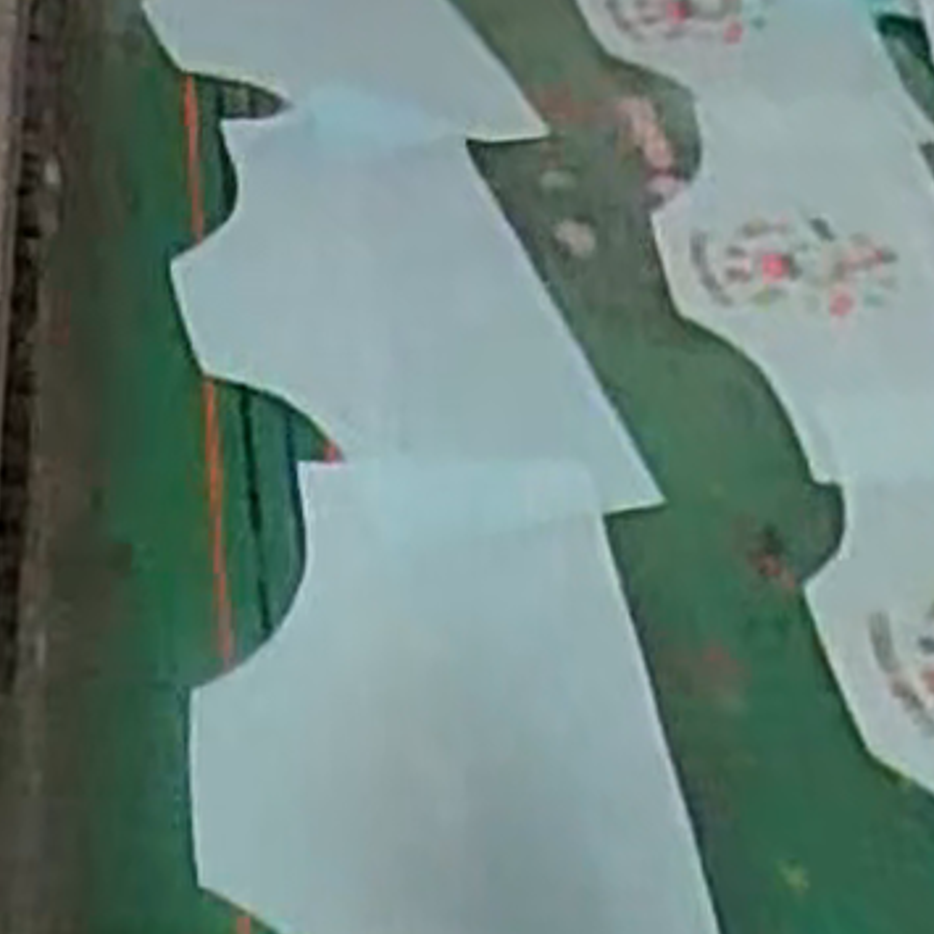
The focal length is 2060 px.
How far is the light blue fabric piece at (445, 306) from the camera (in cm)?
90.1
